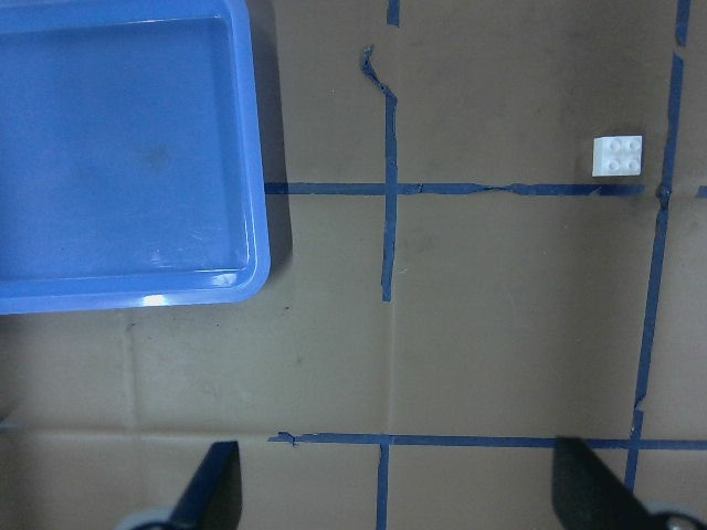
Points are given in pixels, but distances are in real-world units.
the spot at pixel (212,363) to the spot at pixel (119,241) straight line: 141 millimetres
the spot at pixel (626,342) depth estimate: 470 millimetres
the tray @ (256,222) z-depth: 432 millimetres
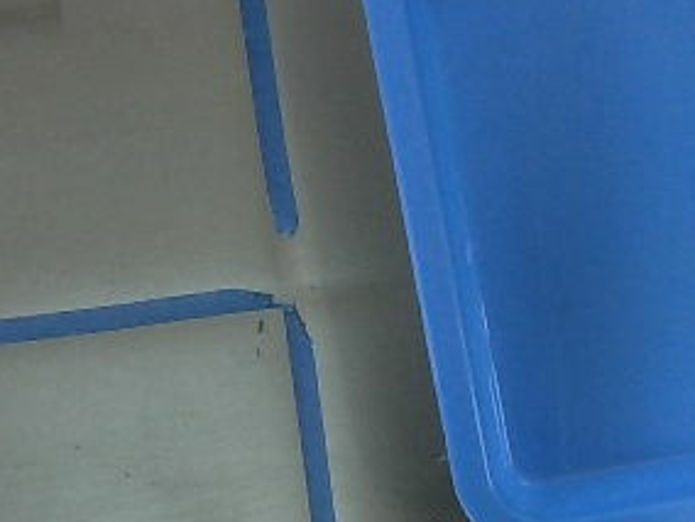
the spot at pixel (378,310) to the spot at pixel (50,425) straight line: 142 millimetres
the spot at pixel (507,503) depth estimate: 429 millimetres
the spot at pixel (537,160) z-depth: 452 millimetres
